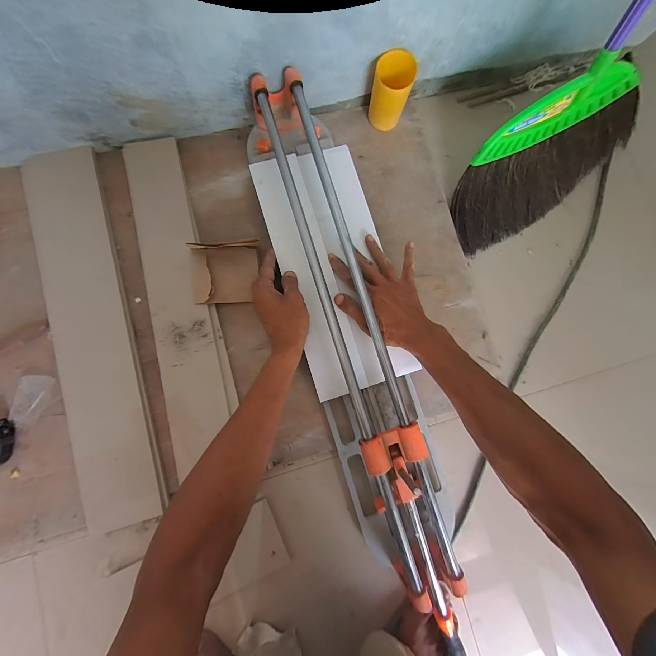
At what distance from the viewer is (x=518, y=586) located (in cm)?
79.1

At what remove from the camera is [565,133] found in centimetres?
47.1

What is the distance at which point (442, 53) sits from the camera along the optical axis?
486 millimetres

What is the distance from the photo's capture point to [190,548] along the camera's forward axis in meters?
0.26

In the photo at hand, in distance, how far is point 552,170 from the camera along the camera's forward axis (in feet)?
1.68

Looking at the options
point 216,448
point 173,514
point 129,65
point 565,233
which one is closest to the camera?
point 173,514

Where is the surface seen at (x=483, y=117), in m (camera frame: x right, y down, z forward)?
(0.312, -0.424, 0.571)

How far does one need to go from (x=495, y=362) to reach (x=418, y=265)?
21.8 centimetres

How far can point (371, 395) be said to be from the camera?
1.496ft

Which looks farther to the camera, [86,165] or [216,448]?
[86,165]

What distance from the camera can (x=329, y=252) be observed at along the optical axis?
18.00 inches

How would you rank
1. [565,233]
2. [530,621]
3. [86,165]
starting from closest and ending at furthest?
[86,165], [565,233], [530,621]

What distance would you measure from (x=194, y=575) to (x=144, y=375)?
0.30 metres

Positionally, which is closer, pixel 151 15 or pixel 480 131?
pixel 151 15

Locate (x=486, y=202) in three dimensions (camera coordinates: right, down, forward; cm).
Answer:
(28.6, -22.6, 51.2)

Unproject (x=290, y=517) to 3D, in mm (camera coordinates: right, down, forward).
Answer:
(-59, 303, 454)

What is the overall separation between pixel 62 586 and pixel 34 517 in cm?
10.9

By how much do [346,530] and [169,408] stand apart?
34.0cm

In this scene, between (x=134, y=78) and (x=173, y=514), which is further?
(x=134, y=78)

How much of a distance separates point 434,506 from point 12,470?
0.60m

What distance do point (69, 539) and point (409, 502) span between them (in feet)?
1.65

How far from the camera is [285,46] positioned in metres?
0.42

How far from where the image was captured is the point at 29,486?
42.0 centimetres
